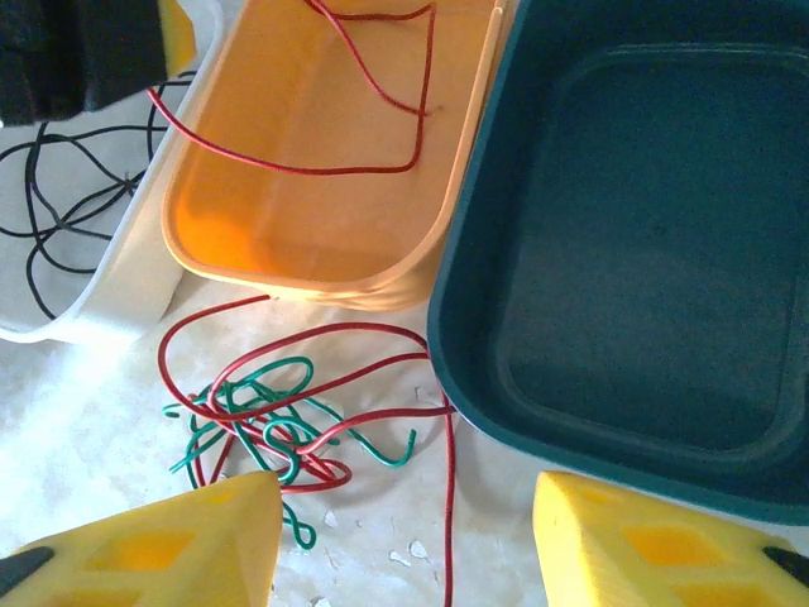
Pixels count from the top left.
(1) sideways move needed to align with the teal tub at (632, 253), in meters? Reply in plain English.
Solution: From here, 0.112m right.
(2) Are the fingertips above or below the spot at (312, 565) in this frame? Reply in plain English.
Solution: In the frame, the fingertips are above the spot at (312, 565).
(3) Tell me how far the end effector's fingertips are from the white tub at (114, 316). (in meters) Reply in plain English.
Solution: That's about 0.257m.
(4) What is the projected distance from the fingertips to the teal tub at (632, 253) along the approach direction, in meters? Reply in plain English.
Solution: It's 0.161m.
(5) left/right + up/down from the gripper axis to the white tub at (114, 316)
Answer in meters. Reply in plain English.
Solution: Move the gripper 0.168m left and 0.056m down.
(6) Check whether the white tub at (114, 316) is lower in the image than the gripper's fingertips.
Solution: No.
